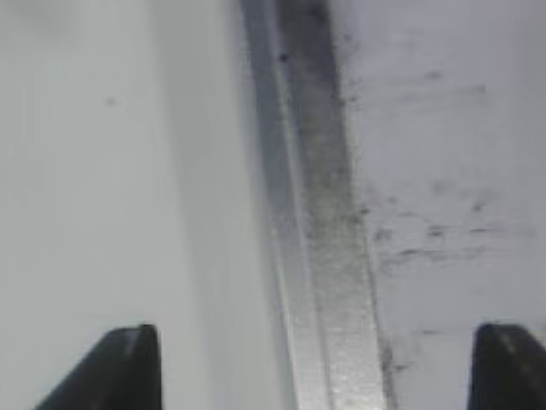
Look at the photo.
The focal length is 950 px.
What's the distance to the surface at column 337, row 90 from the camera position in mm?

170 mm.

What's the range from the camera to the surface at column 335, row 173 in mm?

174 mm or so.

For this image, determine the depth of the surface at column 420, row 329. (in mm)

Depth: 183 mm.

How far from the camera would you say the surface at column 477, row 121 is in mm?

The surface at column 477, row 121 sits about 173 mm away.

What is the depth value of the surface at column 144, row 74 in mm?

Maybe 171 mm.

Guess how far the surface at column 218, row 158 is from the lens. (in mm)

Close to 176 mm.

